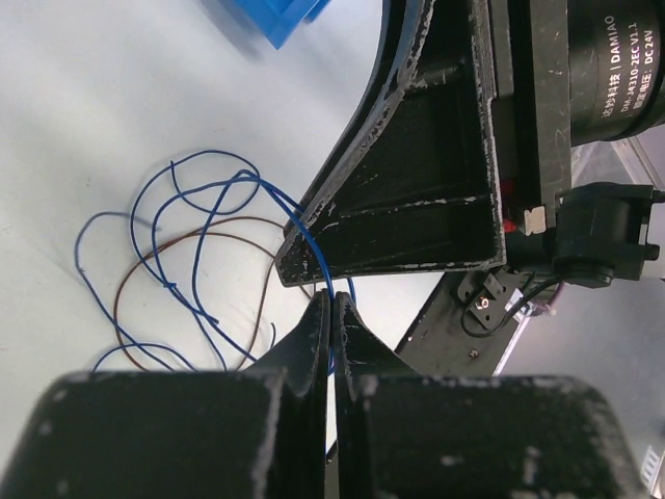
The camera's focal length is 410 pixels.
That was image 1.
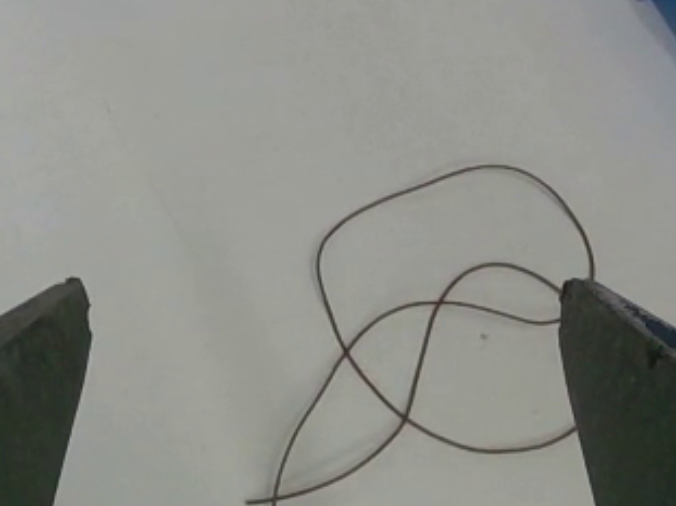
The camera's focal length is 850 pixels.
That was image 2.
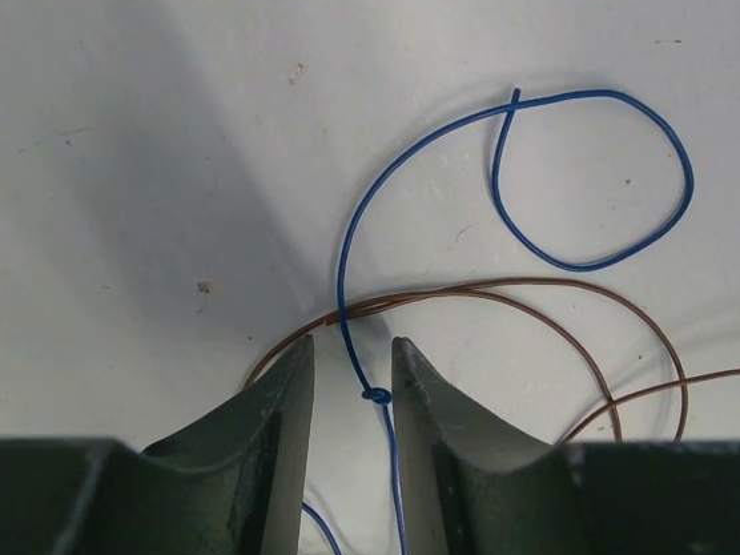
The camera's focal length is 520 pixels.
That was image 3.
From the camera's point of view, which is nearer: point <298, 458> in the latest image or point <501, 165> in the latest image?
point <298, 458> in the latest image
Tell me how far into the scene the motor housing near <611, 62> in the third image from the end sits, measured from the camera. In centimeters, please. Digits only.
12.3
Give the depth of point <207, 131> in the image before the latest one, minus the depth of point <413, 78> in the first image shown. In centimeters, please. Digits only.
37.5
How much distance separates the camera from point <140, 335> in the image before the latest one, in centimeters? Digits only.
43.9
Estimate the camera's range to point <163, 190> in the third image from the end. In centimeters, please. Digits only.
30.1
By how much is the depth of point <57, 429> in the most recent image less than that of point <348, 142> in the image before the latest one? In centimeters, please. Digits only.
35.6
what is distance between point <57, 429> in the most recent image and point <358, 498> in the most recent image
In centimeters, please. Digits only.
9.5
